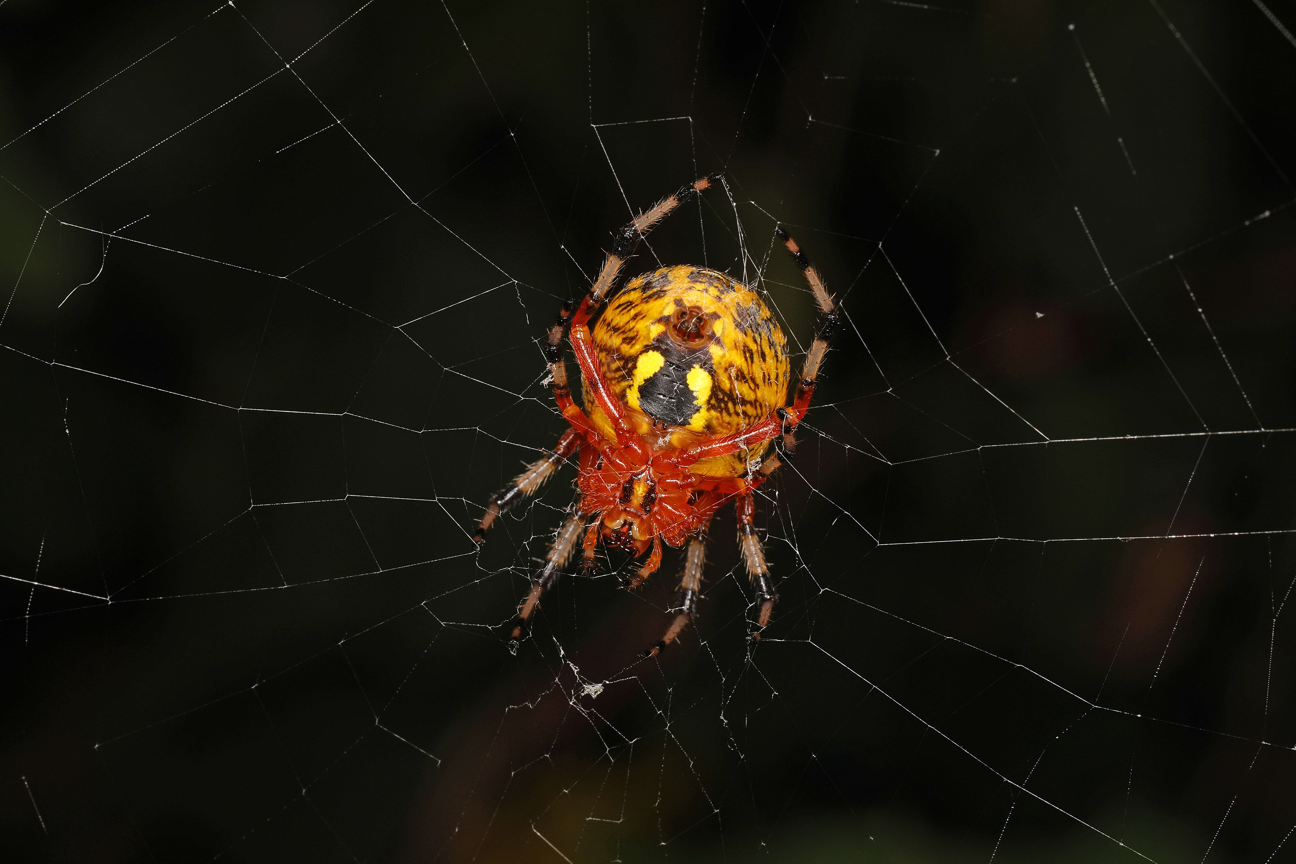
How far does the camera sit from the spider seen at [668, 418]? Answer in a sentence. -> It's 4.2 cm away.
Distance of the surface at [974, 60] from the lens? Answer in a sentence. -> That's 4.6 cm.
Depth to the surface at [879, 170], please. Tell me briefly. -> About 4.9 cm.
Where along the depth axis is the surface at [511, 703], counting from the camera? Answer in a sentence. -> It's 5.5 cm away.
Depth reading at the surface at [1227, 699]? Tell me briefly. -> Roughly 5.3 cm from the viewpoint.
